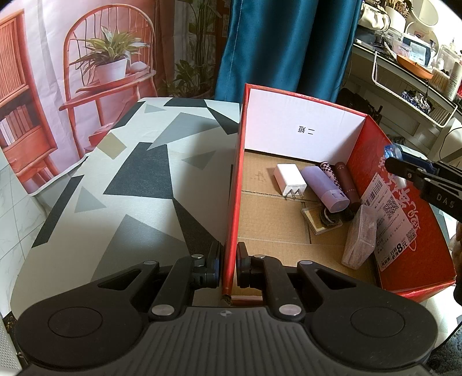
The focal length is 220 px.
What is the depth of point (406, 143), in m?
0.924
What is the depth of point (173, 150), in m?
0.359
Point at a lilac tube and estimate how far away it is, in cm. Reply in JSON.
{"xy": [325, 188], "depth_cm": 28.1}
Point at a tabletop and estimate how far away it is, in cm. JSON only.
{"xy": [130, 185], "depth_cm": 29.4}
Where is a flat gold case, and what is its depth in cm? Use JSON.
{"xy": [322, 221], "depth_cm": 27.3}
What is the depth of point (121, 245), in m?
0.227
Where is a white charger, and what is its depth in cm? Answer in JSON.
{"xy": [290, 179], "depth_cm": 29.6}
